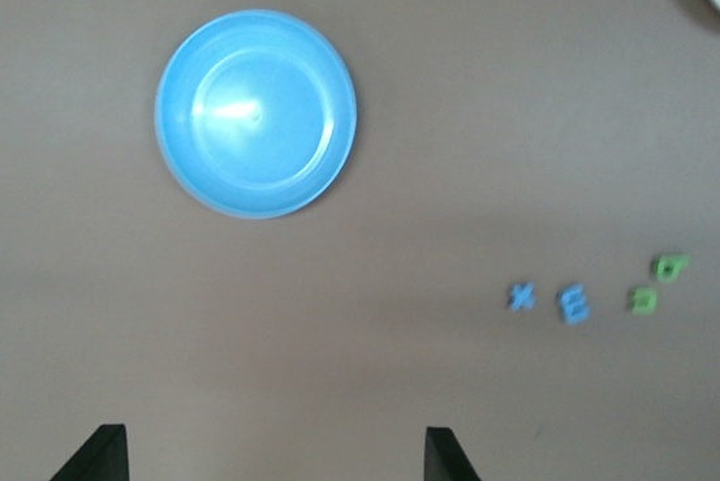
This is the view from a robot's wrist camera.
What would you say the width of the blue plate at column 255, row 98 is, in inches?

Best guess: 8 in.

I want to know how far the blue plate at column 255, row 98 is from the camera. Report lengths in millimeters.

Maybe 518 mm.

